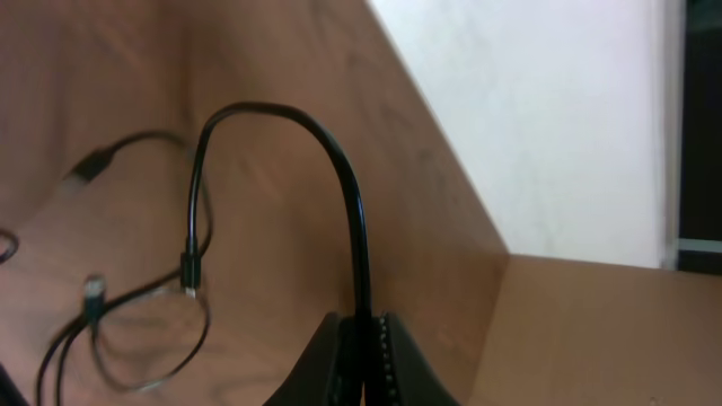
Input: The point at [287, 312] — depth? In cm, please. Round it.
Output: 48 centimeters
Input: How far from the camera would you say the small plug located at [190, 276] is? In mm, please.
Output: 386 millimeters
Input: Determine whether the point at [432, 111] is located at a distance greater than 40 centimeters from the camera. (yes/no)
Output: yes
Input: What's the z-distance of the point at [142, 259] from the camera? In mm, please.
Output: 351 millimeters
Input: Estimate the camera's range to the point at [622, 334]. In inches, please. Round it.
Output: 33 inches
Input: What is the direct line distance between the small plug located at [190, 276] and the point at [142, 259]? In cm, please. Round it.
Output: 5 centimeters
